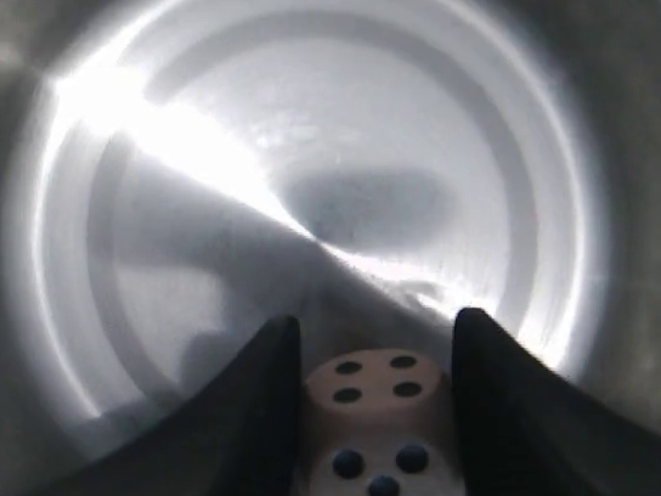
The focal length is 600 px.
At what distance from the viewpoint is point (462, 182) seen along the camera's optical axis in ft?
0.512

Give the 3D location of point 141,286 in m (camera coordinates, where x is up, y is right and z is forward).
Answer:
(-0.010, -0.048, 0.156)

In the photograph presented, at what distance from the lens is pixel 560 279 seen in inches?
6.03

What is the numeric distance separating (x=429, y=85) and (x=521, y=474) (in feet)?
0.371

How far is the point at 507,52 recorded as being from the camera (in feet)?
0.486

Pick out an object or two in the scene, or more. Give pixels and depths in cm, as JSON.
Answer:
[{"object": "die", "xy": [378, 437], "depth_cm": 9.3}]

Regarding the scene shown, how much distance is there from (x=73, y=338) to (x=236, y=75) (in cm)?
7.8

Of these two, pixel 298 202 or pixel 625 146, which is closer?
pixel 625 146

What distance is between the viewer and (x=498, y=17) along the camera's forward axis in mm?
145

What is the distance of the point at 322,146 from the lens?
0.510ft

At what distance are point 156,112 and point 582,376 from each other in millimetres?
124

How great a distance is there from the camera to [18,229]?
0.149 metres

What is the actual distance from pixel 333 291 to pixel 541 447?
0.092 metres

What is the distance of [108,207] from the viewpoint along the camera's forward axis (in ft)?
0.505

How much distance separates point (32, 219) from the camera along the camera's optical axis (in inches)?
5.89

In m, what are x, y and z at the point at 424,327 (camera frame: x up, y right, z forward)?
(-0.021, 0.025, 0.158)

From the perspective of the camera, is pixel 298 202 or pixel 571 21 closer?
pixel 571 21
